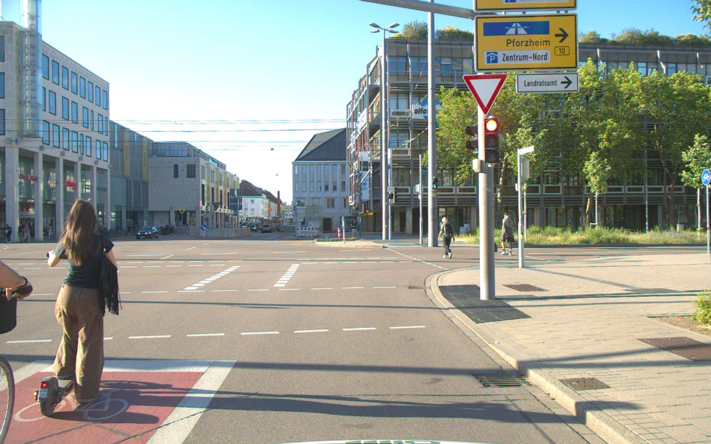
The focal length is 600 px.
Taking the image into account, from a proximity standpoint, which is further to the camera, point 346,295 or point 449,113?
point 449,113

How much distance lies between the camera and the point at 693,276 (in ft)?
47.1

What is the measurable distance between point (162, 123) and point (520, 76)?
26.2 m

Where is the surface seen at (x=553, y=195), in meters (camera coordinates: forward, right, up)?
(67.88, 21.79, 2.46)

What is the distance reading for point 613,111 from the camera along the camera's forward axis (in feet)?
193

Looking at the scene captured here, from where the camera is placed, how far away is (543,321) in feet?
28.0

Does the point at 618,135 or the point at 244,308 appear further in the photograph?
the point at 618,135

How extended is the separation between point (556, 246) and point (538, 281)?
53.6ft

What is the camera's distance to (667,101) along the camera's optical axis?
6168 cm

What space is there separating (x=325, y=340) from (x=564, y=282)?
316 inches

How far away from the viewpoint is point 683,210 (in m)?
79.8

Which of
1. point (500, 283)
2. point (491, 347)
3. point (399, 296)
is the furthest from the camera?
point (500, 283)

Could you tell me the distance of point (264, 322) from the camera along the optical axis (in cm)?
886

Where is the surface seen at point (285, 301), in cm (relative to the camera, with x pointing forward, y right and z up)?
(1107, -140, -147)

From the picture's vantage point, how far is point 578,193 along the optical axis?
6938 centimetres

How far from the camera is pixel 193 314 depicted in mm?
9444

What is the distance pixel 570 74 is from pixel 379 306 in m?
5.38

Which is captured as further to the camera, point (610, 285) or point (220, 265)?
point (220, 265)

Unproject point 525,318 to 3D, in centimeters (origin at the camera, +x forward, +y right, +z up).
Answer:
(892, 245, -143)

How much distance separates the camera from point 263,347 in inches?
278

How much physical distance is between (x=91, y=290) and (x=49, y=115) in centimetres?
7182

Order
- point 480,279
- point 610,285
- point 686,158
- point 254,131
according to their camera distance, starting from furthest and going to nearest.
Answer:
point 254,131, point 686,158, point 480,279, point 610,285

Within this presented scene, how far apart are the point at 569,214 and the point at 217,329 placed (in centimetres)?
7184
